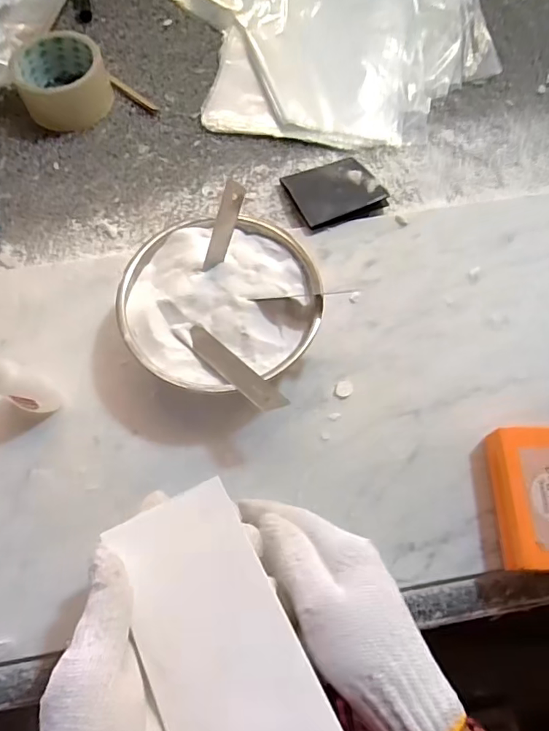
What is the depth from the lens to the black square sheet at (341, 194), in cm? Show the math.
Opposite edges: (293, 205), (376, 179)
Physical span parallel to the image plane ~ 8.1 cm
Span in the image = sqrt((376 - 293)**2 + (205 - 179)**2) = 87 px
Focal length ~ 500 px
Distance = focal length * physical span / span in the image = 500 * 8.1 / 87 = 46.6 cm
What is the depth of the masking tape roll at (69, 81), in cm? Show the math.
Opposite edges: (11, 81), (110, 81)
Physical span parallel to the image plane ~ 10.1 cm
Span in the image = 110 - 11 = 99 px
Distance = focal length * physical span / span in the image = 500 * 10.1 / 99 = 51.0 cm
